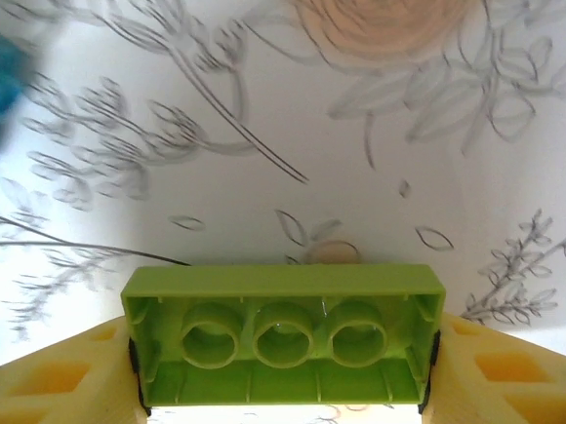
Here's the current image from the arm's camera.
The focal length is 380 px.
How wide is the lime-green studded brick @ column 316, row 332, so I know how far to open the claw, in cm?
3.1 centimetres

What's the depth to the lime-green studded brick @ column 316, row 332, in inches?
3.3 inches

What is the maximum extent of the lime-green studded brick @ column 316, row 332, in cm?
6.4 centimetres

